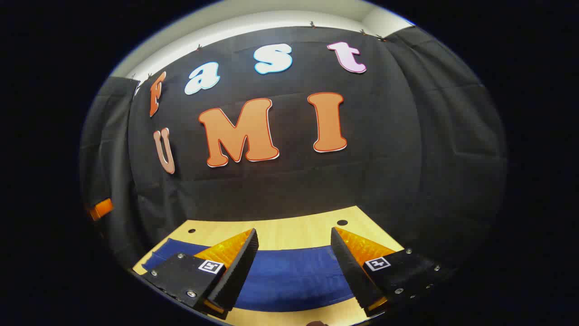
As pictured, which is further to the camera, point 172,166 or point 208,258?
point 172,166

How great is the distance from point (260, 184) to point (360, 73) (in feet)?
2.567

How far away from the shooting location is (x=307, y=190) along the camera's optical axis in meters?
0.630

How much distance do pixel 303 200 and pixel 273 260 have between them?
334 mm

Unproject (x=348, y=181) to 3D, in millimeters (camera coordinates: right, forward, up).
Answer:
(271, 634, -80)

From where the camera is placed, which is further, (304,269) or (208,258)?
(304,269)

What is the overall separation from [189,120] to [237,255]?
0.698m

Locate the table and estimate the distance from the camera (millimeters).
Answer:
(294, 231), 559 millimeters

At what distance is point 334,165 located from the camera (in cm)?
60.7

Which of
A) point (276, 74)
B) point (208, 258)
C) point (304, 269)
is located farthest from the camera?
point (276, 74)

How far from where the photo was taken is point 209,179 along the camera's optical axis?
0.587 metres

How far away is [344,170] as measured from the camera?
617mm

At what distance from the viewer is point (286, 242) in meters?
0.486

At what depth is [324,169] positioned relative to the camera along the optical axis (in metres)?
0.608

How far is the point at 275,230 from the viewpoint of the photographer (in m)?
0.579

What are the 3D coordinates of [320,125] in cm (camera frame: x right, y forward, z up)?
(12.4, 55.8, 18.9)

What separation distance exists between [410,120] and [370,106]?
268 millimetres

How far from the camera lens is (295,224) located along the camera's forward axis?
611mm
